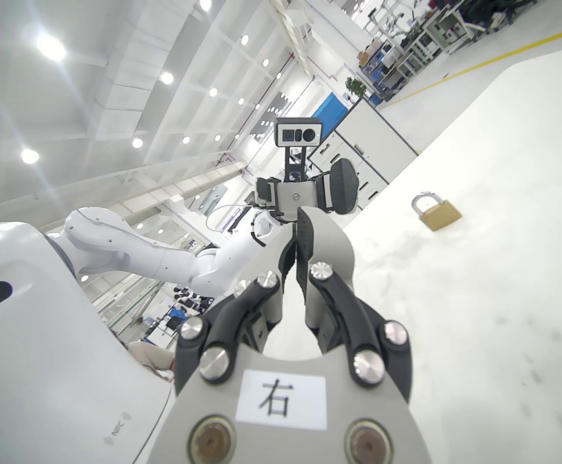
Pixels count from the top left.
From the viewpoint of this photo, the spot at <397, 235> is 0.38 m away.
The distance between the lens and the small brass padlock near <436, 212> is 0.29 m.
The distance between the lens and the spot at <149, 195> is 4.92 m.
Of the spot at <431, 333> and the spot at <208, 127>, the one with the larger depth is the spot at <208, 127>.
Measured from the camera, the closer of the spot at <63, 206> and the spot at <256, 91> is the spot at <63, 206>.
